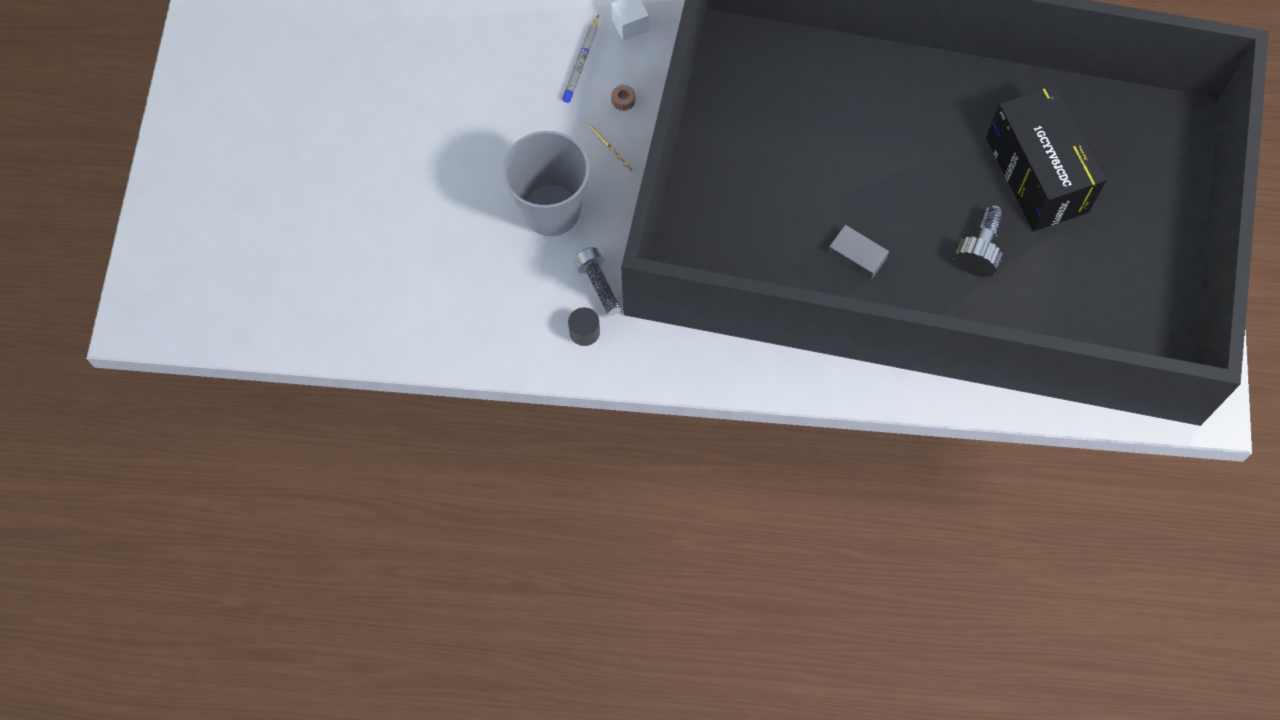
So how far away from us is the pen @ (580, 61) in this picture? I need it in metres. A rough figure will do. Approximately 1.8 m.
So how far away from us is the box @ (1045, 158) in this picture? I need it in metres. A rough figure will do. Approximately 1.7 m.
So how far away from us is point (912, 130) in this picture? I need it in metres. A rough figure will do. Approximately 1.8 m.
